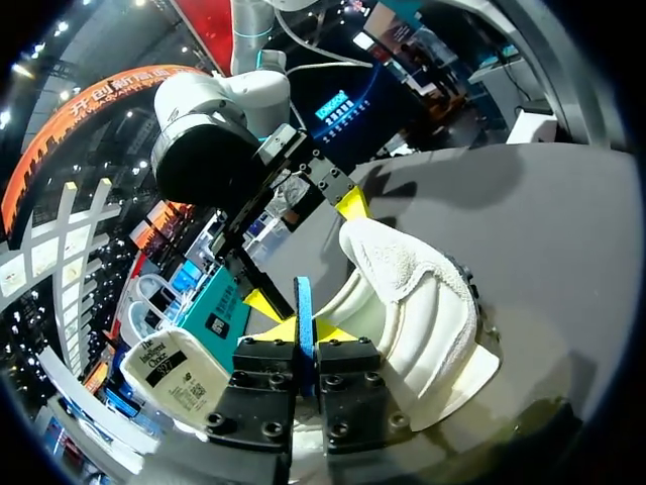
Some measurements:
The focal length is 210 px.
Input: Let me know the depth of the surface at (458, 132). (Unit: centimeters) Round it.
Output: 190 cm.
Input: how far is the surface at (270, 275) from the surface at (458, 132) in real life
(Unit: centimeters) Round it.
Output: 265 cm.
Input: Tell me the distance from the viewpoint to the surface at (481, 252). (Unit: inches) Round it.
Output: 6 in.
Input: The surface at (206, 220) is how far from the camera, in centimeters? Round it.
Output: 590 cm.
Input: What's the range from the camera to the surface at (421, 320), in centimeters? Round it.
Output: 8 cm.
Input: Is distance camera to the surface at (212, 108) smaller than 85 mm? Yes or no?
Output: No.
